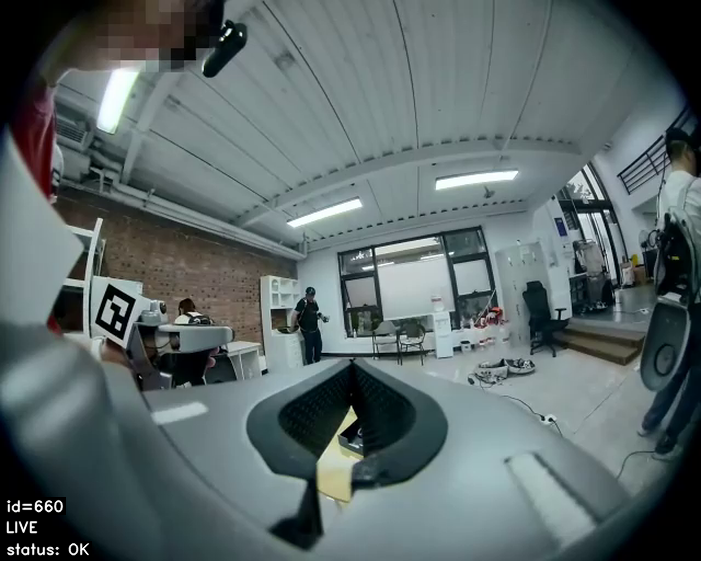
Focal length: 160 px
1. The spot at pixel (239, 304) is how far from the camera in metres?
2.56 m
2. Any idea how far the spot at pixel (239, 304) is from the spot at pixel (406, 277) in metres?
3.42 m
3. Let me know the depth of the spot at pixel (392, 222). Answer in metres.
3.47 m
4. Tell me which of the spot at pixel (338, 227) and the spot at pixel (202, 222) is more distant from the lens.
the spot at pixel (338, 227)
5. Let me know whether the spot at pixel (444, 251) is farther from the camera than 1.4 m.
yes
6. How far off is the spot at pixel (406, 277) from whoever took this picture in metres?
3.63 m
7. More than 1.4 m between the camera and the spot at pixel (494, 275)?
yes
